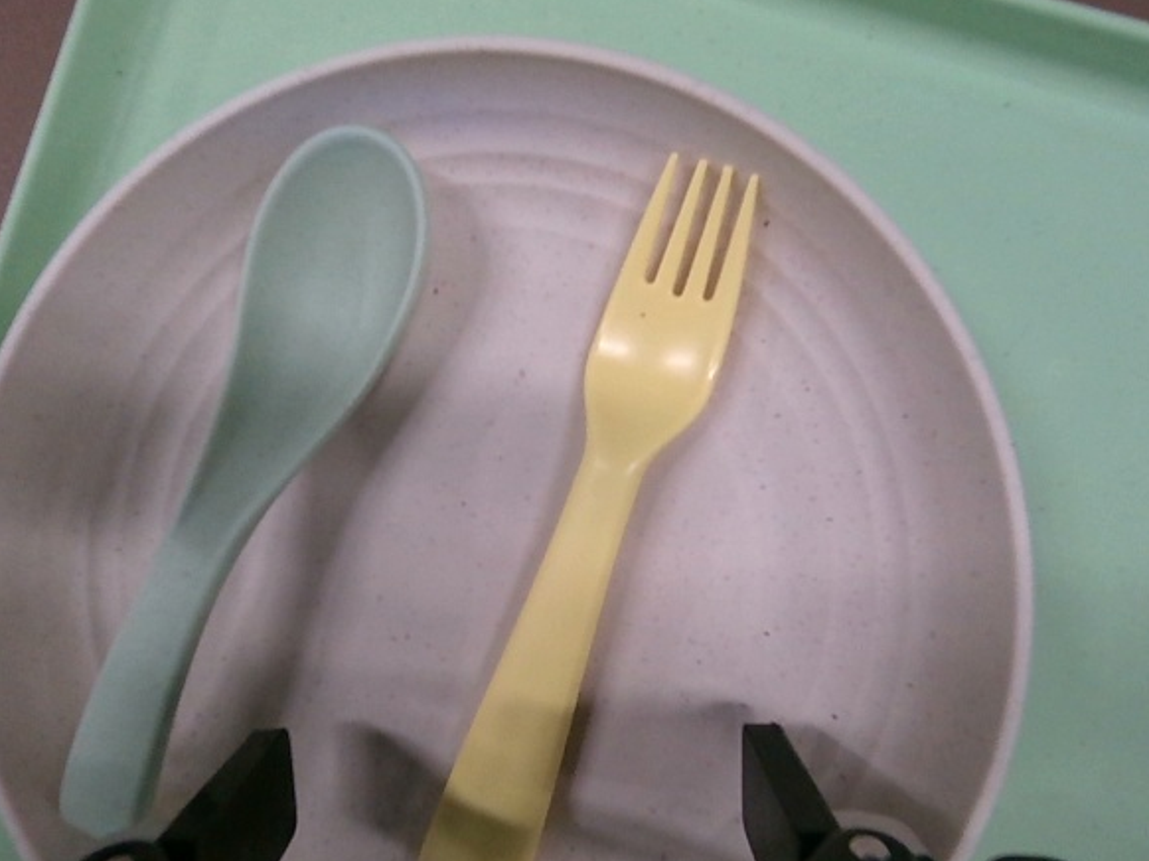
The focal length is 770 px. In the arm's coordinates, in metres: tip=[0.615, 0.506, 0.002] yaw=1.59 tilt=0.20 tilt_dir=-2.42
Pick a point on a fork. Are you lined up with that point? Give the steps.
Fork: pixel (664, 332)
Where the gripper would land: (519, 741)
Error right in the image ≈ 0.033 m
Error up in the image ≈ 0.083 m
Image right, in the arm's axes = (cos(yaw), sin(yaw)) = (cos(1.59), sin(1.59)) = (-0.019, 1.000)
Image up, in the arm's axes = (-sin(yaw), cos(yaw)) = (-1.000, -0.019)
Move = error right × image right + error up × image up = 0.033 × (-0.019, 1.000) + 0.083 × (-1.000, -0.019) = (-0.084, 0.031) m
Goal = tip + move = (0.615, 0.506) + (-0.084, 0.031) = (0.531, 0.537) m
Distance to move = √((-0.084)² + 0.031²) = 0.090 m
Lined up (within 0.02 m)? 0.090 ≥ 0.02, so no
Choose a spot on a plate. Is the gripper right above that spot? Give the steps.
Plate: pixel (822, 577)
Where the gripper would land: (519, 741)
Error right in the image ≈ 0.063 m
Error up in the image ≈ 0.036 m
Image right, in the arm's axes = (cos(yaw), sin(yaw)) = (cos(1.59), sin(1.59)) = (-0.019, 1.000)
Image up, in the arm's axes = (-sin(yaw), cos(yaw)) = (-1.000, -0.019)
Move = error right × image right + error up × image up = 0.063 × (-0.019, 1.000) + 0.036 × (-1.000, -0.019) = (-0.037, 0.062) m
Goal = tip + move = (0.615, 0.506) + (-0.037, 0.062) = (0.578, 0.568) m
Distance to move = √((-0.037)² + 0.062²) = 0.072 m
Lined up (within 0.02 m)? 0.072 ≥ 0.02, so no
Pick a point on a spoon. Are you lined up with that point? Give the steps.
Spoon: pixel (334, 261)
Where the gripper would land: (519, 741)
Error right in the image ≈ -0.031 m
Error up in the image ≈ 0.100 m
Image right, in the arm's axes = (cos(yaw), sin(yaw)) = (cos(1.59), sin(1.59)) = (-0.019, 1.000)
Image up, in the arm's axes = (-sin(yaw), cos(yaw)) = (-1.000, -0.019)
Move = error right × image right + error up × image up = -0.031 × (-0.019, 1.000) + 0.100 × (-1.000, -0.019) = (-0.099, -0.033) m
Goal = tip + move = (0.615, 0.506) + (-0.099, -0.033) = (0.516, 0.473) m
Distance to move = √((-0.099)² + (-0.033)²) = 0.104 m
Lined up (within 0.02 m)? 0.104 ≥ 0.02, so no
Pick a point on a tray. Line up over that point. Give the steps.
Tray: pixel (1019, 125)
Where the gripper would land: (519, 741)
Error right in the image ≈ 0.105 m
Error up in the image ≈ 0.126 m
Image right, in the arm's axes = (cos(yaw), sin(yaw)) = (cos(1.59), sin(1.59)) = (-0.019, 1.000)
Image up, in the arm's axes = (-sin(yaw), cos(yaw)) = (-1.000, -0.019)
Move = error right × image right + error up × image up = 0.105 × (-0.019, 1.000) + 0.126 × (-1.000, -0.019) = (-0.128, 0.103) m
Goal = tip + move = (0.615, 0.506) + (-0.128, 0.103) = (0.487, 0.609) m
Distance to move = √((-0.128)² + 0.103²) = 0.164 m
Already lined up (within 0.02 m)? 0.164 ≥ 0.02, so no
